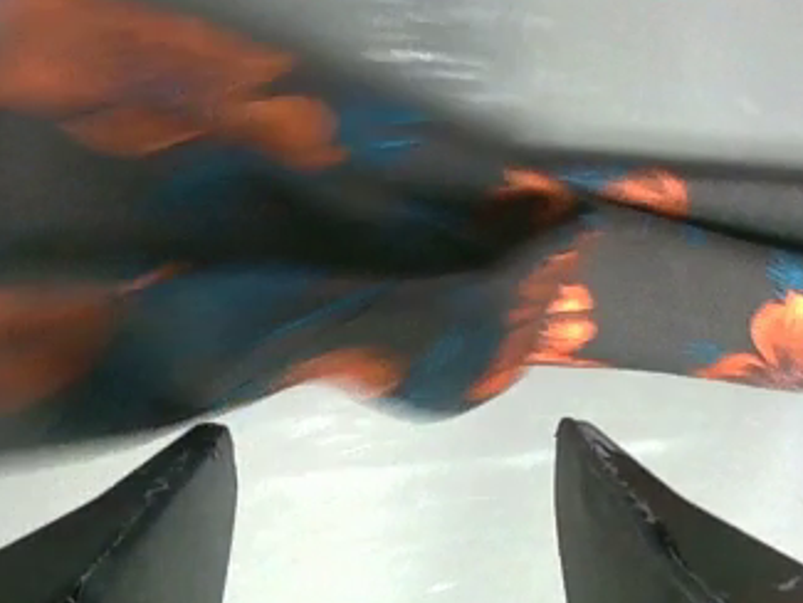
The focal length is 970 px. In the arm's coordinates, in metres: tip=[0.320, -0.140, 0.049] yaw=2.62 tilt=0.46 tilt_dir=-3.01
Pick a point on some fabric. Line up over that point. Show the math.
Fabric: at (159, 221)
Spot straight below the gripper: (313, 312)
Error right in the picture ~ -0.028 m
Error up in the picture ~ 0.041 m
Picture right, in the arm's axes = (cos(yaw), sin(yaw)) = (cos(2.62), sin(2.62)) = (-0.867, 0.498)
Picture up, in the arm's axes = (-sin(yaw), cos(yaw)) = (-0.498, -0.867)
Move = error right * picture right + error up * picture up = -0.028 * (-0.867, 0.498) + 0.041 * (-0.498, -0.867) = (0.004, -0.049) m
Goal = tip + move = (0.320, -0.140) + (0.004, -0.049) = (0.324, -0.189) m
Length of the move = sqrt(0.004**2 + (-0.049)**2) = 0.049 m
Lined up already (within 0.02 m)? 0.049 >= 0.02, so no
